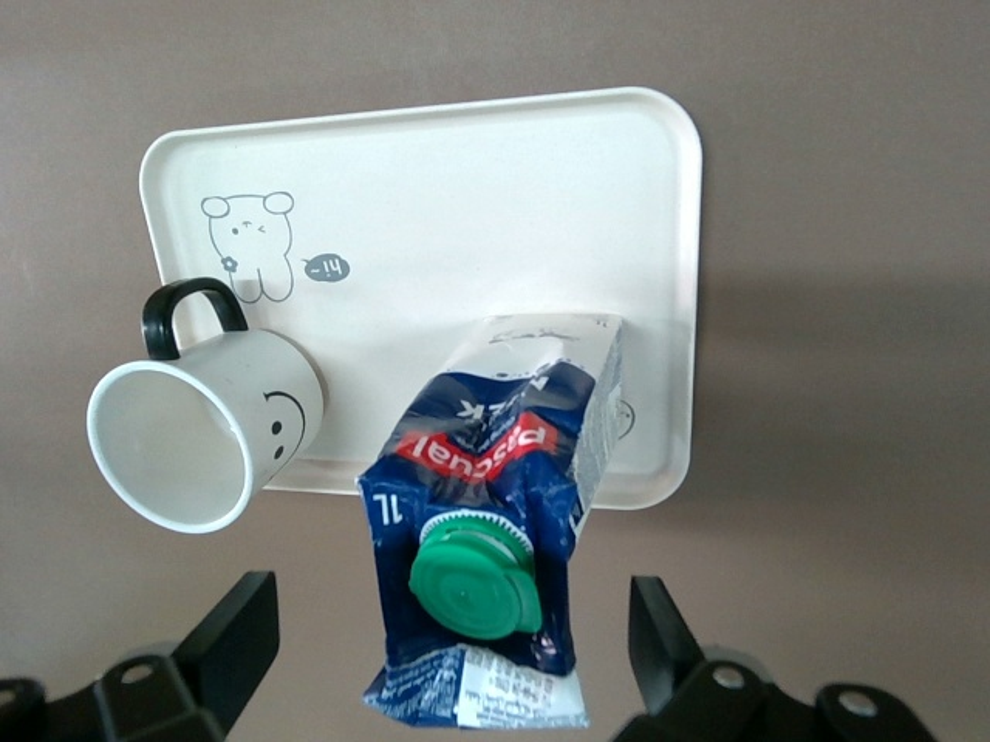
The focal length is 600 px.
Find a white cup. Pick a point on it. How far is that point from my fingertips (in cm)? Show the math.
Where the fingertips would meet: at (459, 591), depth: about 16.4 cm
White cup: at (194, 428), depth: about 35.4 cm
Ahead = object depth - fingertip depth = 35.4 - 16.4 = 19.0 cm
Right of the fingertips: about -17.0 cm
Down from the fingertips: about -2.7 cm
Straight-line distance = sqrt(ahead^2 + right^2 + down^2) = sqrt(19.0^2 + (-17.0)^2 + (-2.7)^2) = 25.6 cm
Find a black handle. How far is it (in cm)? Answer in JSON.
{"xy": [160, 308], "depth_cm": 29.6}
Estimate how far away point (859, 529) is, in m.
0.325
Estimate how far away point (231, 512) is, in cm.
29.9
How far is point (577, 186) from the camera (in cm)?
29.8
